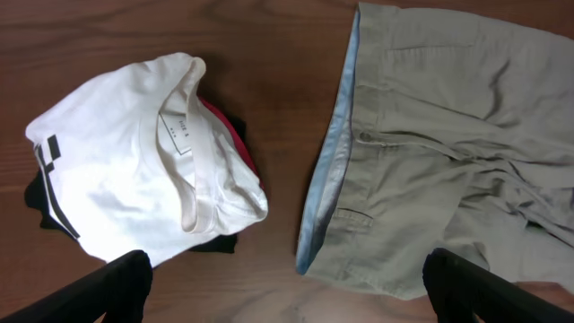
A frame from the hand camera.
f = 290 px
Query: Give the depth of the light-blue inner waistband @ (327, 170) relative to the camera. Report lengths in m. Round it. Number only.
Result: 0.42
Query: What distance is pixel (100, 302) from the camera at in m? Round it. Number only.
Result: 0.07
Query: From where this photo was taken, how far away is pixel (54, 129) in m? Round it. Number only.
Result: 0.27
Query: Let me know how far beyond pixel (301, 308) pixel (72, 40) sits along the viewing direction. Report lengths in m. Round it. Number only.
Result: 0.08
